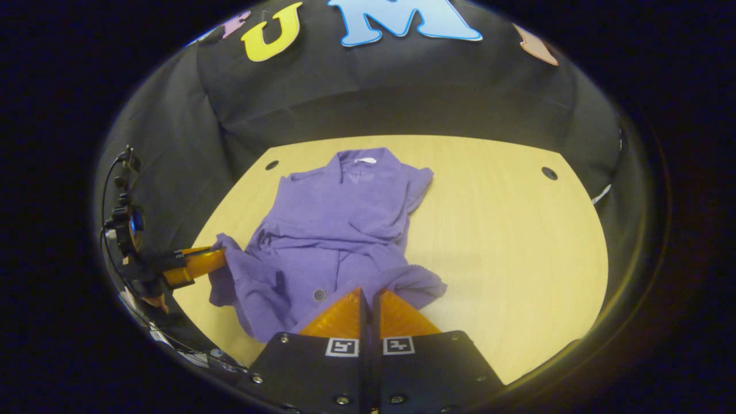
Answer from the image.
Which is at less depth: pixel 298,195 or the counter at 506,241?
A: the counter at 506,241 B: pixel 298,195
A
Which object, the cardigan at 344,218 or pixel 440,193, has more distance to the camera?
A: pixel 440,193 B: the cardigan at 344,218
A
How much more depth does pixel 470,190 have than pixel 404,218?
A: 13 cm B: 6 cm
B
